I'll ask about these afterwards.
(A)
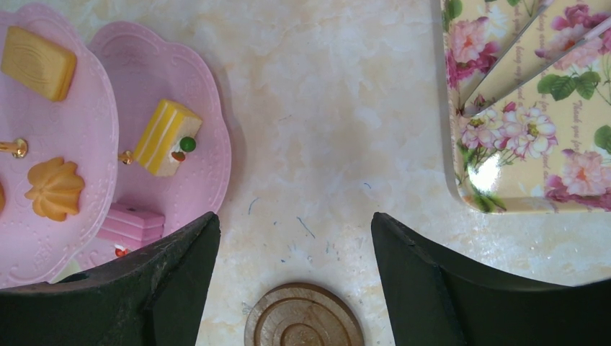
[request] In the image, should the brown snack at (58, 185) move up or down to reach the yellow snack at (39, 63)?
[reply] Up
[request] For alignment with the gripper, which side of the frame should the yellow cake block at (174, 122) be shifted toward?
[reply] Right
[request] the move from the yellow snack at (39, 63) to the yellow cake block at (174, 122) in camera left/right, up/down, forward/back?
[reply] Right 65 mm, down 30 mm, forward 67 mm
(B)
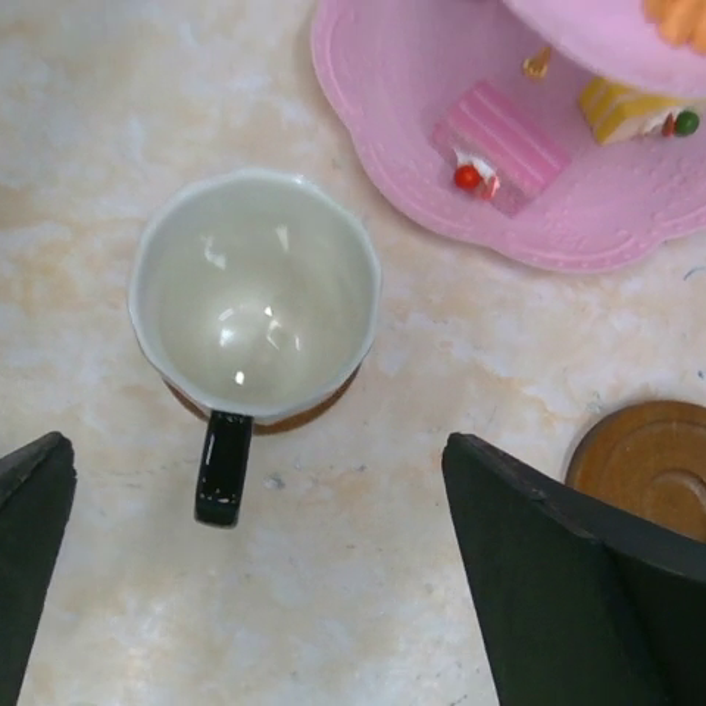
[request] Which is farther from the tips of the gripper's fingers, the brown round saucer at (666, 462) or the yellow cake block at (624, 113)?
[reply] The yellow cake block
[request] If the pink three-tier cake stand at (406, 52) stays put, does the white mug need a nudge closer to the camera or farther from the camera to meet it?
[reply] Farther
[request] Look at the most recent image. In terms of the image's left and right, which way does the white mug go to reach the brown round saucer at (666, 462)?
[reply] Right
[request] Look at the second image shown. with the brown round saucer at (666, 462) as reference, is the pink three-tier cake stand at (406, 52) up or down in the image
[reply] Up
